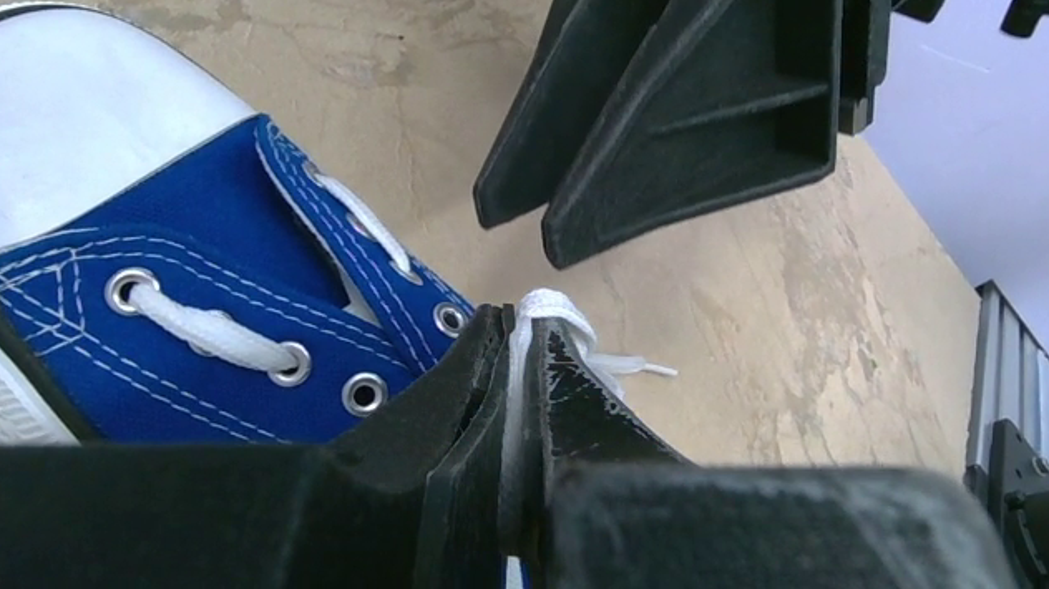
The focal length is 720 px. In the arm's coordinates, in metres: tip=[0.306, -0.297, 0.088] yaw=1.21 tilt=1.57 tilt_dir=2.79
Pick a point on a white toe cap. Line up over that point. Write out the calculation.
White toe cap: pixel (77, 105)
Where the gripper would land: (353, 444)
Error right in the picture ≈ -0.093 m
Error up in the picture ≈ 0.033 m
Picture right, in the arm's axes = (cos(yaw), sin(yaw)) = (cos(1.21), sin(1.21)) = (0.353, 0.936)
Picture up, in the arm's axes = (-sin(yaw), cos(yaw)) = (-0.936, 0.353)
Move = error right × picture right + error up × picture up = -0.093 × (0.353, 0.936) + 0.033 × (-0.936, 0.353) = (-0.064, -0.075) m
Goal = tip + move = (0.306, -0.297) + (-0.064, -0.075) = (0.242, -0.372) m
Length of the move = √((-0.064)² + (-0.075)²) = 0.099 m
Already lined up (within 0.02 m)? 0.099 ≥ 0.02, so no
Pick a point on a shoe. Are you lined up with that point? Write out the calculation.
Shoe: pixel (155, 291)
Where the gripper would land: (353, 444)
Error right in the picture ≈ -0.064 m
Error up in the picture ≈ 0.000 m
Picture right, in the arm's axes = (cos(yaw), sin(yaw)) = (cos(1.21), sin(1.21)) = (0.353, 0.936)
Picture up, in the arm's axes = (-sin(yaw), cos(yaw)) = (-0.936, 0.353)
Move = error right × picture right + error up × picture up = -0.064 × (0.353, 0.936) + 0.000 × (-0.936, 0.353) = (-0.023, -0.060) m
Goal = tip + move = (0.306, -0.297) + (-0.023, -0.060) = (0.283, -0.357) m
Length of the move = √((-0.023)² + (-0.060)²) = 0.064 m
Lined up (within 0.02 m)? 0.064 ≥ 0.02, so no
